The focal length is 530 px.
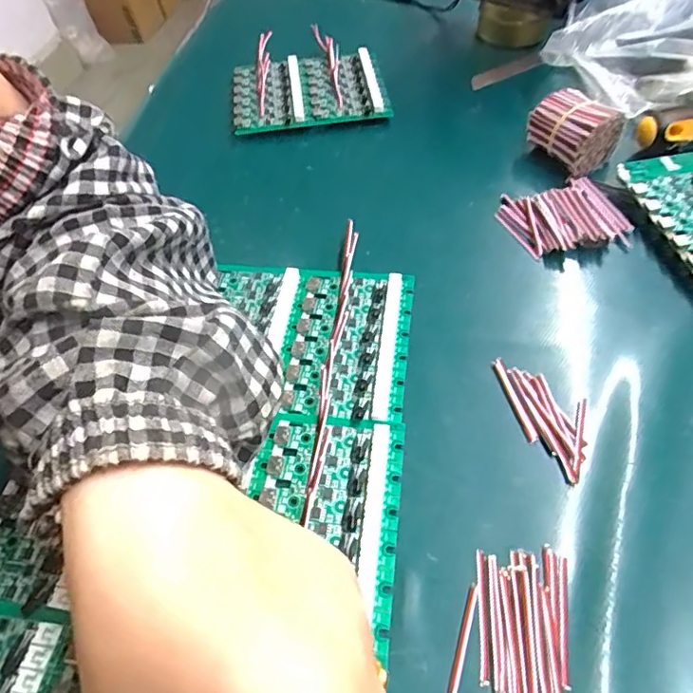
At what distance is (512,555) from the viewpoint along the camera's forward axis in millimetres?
223

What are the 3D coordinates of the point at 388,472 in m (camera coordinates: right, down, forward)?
(0.020, 0.059, 0.246)

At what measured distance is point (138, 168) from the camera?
272 millimetres

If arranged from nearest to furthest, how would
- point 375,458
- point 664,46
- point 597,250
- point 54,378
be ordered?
point 54,378, point 375,458, point 597,250, point 664,46

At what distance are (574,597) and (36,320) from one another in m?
0.239

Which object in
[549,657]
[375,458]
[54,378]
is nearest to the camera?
[54,378]

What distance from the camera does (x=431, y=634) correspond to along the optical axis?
210mm

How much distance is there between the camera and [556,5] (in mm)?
413

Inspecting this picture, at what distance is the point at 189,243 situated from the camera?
27.4 centimetres

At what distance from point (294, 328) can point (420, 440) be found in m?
0.096

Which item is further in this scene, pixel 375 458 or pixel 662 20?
pixel 662 20

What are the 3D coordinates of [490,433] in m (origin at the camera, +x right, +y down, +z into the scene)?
(0.070, 0.042, 0.257)

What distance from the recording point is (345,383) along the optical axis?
0.278m

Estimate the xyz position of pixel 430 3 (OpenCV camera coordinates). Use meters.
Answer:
(0.083, -0.340, 0.520)

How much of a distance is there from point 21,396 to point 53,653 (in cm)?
11.6

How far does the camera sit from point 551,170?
357 millimetres

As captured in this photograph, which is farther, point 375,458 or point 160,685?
point 375,458

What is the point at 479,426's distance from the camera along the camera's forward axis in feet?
0.851

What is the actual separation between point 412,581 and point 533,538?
0.055 m

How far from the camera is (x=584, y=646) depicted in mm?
202

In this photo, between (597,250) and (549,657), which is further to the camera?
(597,250)

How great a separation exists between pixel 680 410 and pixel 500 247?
137 mm

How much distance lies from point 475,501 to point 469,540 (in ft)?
0.059
